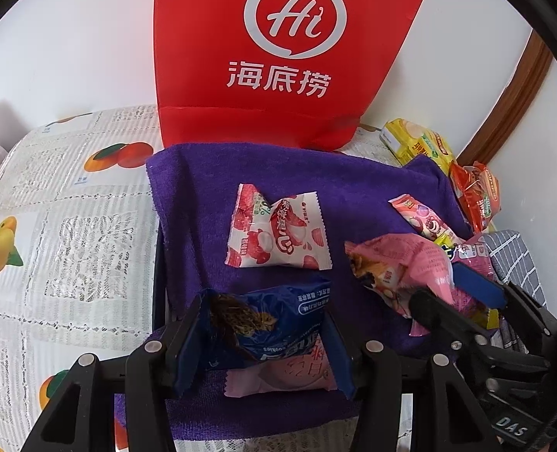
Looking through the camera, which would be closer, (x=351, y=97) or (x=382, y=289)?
(x=382, y=289)

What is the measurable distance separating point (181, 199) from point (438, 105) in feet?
1.650

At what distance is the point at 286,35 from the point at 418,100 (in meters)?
0.339

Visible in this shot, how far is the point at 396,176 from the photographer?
25.3 cm

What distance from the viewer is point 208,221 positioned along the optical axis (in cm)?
18.2

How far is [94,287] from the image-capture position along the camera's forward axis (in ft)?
0.424

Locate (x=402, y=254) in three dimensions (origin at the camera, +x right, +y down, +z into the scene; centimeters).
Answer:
(8.4, 1.8, 14.4)

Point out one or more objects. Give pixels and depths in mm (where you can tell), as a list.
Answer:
- fruit-patterned lace tablecloth [53, 223]
- blue cookie packet [274, 319]: 92 mm
- red paper bag [277, 60]: 171 mm
- purple towel [305, 172]: 220 mm

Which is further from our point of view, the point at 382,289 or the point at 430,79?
the point at 430,79

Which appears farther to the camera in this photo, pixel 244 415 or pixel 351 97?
pixel 351 97

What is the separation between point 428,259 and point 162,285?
16.5 cm

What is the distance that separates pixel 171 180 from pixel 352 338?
15.2 centimetres

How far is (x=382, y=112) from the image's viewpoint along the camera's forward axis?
1.212 feet

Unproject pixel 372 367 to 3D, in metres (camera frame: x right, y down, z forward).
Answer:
(0.031, 0.045, 0.063)

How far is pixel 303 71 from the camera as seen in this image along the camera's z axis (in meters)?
0.183

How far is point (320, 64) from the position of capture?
0.179 meters

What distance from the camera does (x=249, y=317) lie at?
0.301 ft

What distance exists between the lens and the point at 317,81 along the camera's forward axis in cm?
19.4
